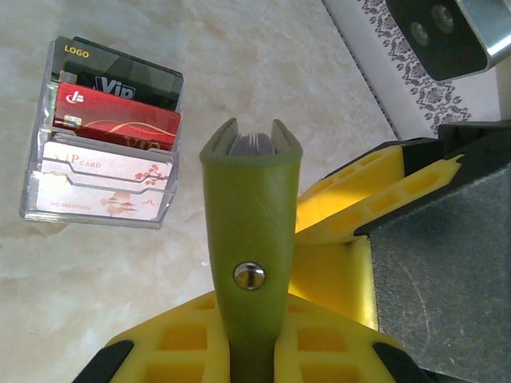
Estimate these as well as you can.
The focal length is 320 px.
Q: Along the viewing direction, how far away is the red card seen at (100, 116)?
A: 23.2 cm
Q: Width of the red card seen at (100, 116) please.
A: 3.5 cm
